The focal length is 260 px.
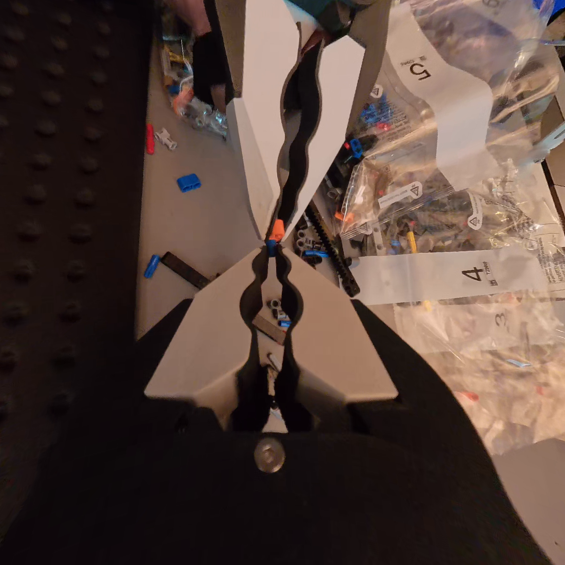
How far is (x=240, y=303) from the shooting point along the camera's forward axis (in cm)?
9.2

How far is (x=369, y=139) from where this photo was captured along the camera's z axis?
208mm

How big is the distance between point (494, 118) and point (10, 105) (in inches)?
12.89

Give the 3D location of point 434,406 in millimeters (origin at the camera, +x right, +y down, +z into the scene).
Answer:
(36, 29, 64)

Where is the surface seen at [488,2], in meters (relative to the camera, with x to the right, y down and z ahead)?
(0.182, -0.248, 0.229)

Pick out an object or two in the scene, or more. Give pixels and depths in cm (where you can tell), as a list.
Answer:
- blue two-hole connector (188,182): 18.6 cm
- dark studded mat (46,165): 14.2 cm
- small blue pin (270,249)
- orange bush (277,229): 13.9 cm
- black toothed rack (332,249): 21.0 cm
- red pin (150,138): 18.5 cm

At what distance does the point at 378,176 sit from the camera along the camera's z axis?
21.2 cm

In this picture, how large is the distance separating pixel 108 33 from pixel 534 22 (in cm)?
34.2

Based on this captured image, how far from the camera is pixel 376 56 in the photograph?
0.131m

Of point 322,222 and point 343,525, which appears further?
point 322,222

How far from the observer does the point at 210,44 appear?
0.113m

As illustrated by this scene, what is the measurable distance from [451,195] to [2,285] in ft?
1.044

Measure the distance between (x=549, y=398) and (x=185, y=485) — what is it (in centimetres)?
29.4

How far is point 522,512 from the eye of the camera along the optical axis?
9.24 inches

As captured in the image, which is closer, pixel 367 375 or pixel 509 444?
pixel 367 375

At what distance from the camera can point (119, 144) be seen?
0.162 meters

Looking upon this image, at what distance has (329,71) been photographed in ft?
0.400
